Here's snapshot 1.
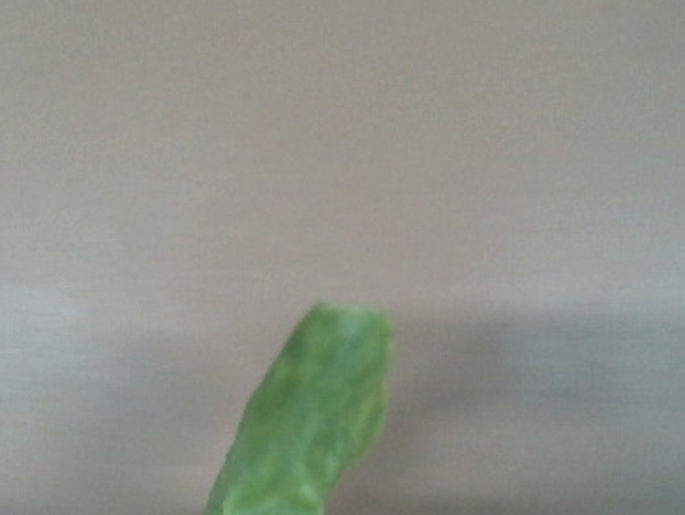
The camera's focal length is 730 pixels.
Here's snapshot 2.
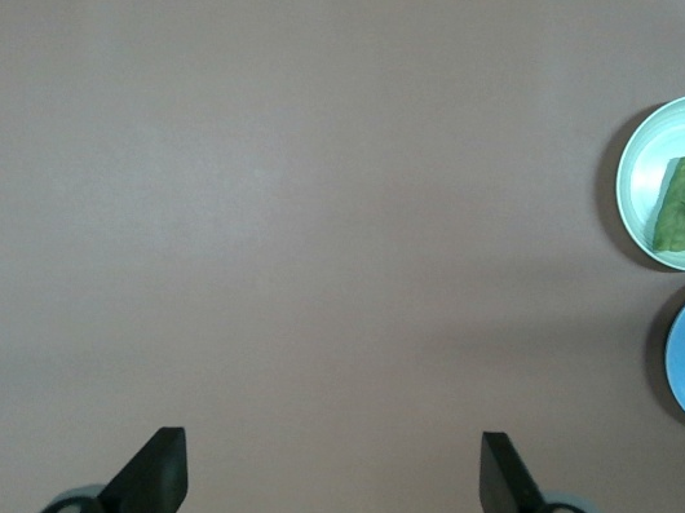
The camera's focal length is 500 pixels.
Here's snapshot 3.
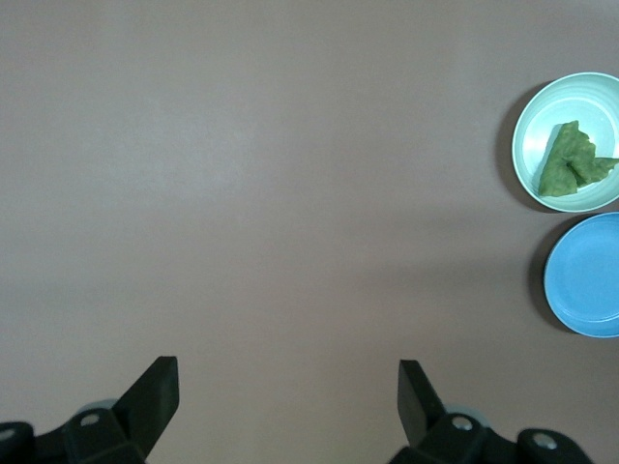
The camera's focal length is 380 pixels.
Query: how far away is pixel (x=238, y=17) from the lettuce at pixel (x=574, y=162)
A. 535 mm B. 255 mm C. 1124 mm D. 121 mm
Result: A
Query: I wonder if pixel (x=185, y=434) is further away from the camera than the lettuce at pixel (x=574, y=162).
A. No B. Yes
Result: B
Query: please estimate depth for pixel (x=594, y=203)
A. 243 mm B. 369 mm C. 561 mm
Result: C
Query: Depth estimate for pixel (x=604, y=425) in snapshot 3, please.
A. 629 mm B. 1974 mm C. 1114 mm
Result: A
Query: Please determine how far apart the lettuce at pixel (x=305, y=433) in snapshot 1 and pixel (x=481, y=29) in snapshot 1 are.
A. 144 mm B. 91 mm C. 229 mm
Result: A
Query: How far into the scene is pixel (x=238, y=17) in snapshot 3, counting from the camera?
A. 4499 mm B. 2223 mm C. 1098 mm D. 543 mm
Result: D
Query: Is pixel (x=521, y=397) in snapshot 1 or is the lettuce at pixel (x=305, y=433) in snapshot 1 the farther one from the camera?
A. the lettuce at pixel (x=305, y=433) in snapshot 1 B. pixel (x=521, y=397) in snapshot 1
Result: B
